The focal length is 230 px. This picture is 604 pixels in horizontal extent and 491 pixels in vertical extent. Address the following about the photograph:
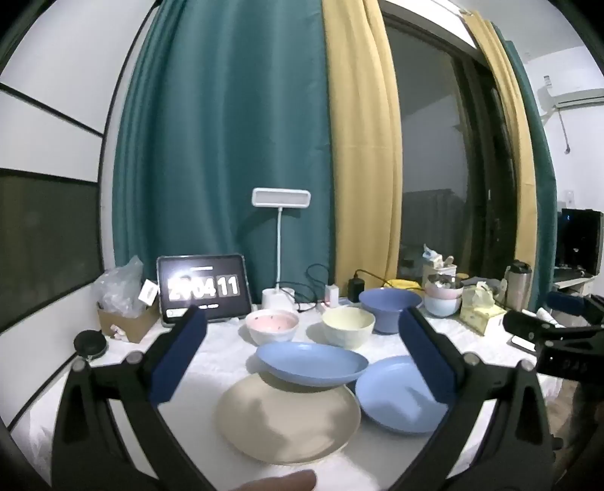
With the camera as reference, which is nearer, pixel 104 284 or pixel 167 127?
pixel 104 284

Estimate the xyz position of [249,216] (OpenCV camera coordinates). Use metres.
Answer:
(-0.146, -0.082, 0.659)

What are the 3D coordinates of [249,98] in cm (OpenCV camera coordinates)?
(-15.4, -43.9, 58.9)

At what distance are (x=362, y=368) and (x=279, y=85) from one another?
0.750 meters

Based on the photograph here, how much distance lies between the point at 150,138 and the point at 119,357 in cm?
61.3

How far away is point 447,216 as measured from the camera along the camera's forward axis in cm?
123.8

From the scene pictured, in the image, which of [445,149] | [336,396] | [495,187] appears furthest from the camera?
[445,149]

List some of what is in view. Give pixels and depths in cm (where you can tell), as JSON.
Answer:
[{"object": "cardboard box", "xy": [127, 321], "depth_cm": 38.4}, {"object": "beige plate", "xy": [287, 419], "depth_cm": 25.8}, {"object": "yellow bowl", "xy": [348, 326]}, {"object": "pink bowl", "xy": [272, 326], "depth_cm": 53.3}, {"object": "blue bowl", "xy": [390, 304], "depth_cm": 59.3}, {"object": "blue plate", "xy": [312, 363], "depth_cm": 41.4}]

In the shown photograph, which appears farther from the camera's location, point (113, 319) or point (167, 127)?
point (167, 127)

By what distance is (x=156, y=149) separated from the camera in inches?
21.69

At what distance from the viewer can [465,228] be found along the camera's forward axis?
1265mm

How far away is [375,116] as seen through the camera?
23.35 inches

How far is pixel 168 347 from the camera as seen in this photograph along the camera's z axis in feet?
0.237

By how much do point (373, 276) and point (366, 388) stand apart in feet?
1.480

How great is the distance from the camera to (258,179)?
0.637m

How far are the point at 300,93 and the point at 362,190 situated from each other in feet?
1.185

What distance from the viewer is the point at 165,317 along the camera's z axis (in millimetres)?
487

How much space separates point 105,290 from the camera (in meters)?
0.371
